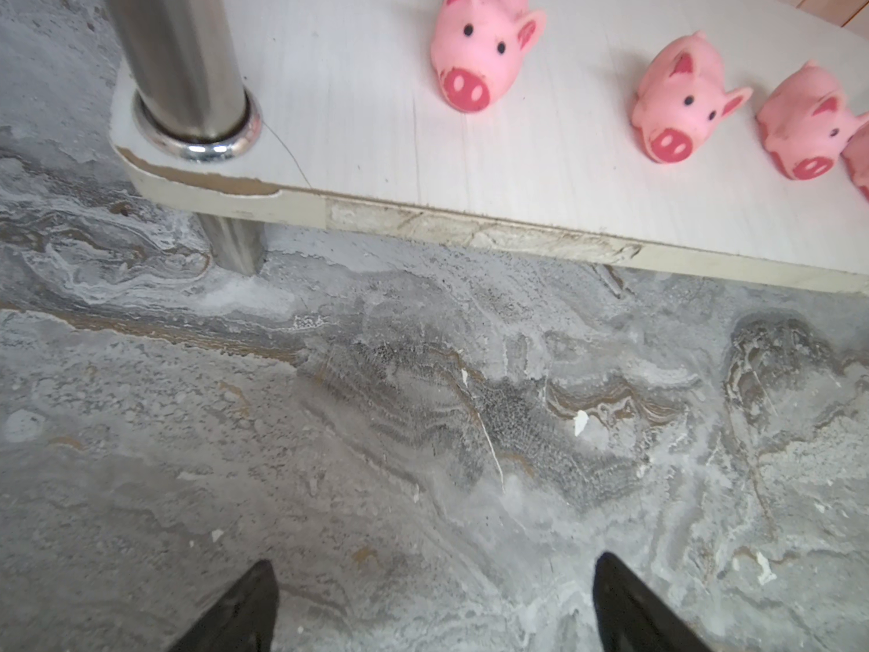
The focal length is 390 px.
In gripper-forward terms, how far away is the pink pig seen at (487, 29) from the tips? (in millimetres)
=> around 85 millimetres
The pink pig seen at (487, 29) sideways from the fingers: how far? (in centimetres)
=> right 1.5 centimetres
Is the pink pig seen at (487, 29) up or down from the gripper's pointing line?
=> up
